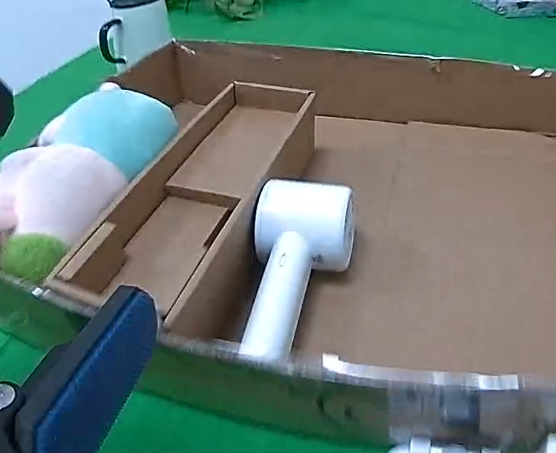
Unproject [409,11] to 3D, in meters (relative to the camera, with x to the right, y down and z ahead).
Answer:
(0.242, -0.403, 0.860)

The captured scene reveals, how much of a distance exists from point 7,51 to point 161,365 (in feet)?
6.523

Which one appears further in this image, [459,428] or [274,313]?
[274,313]

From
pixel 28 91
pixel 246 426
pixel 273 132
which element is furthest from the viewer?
pixel 28 91

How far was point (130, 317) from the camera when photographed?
10.0 cm

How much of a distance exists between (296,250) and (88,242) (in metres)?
0.122

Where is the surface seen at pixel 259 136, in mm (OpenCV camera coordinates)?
(-15, -69, 390)

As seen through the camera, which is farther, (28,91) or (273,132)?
(28,91)

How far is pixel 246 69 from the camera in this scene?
19.98 inches

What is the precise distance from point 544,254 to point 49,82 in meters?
0.694

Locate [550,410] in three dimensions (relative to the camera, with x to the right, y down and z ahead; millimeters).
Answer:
(109, 82, 180)

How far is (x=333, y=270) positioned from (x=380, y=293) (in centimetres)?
3.3

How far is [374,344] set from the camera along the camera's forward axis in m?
0.285

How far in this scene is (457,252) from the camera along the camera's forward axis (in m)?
0.334

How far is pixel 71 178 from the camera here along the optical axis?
0.294m

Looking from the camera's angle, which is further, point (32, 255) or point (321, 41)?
point (321, 41)

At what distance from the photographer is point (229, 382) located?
0.226m

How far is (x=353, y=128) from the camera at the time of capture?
0.480 meters

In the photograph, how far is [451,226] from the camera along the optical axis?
355mm

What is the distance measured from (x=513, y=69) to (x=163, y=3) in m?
0.459

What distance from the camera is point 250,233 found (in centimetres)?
31.1

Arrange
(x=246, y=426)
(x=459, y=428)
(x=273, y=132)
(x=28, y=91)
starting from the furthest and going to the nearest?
(x=28, y=91)
(x=273, y=132)
(x=246, y=426)
(x=459, y=428)
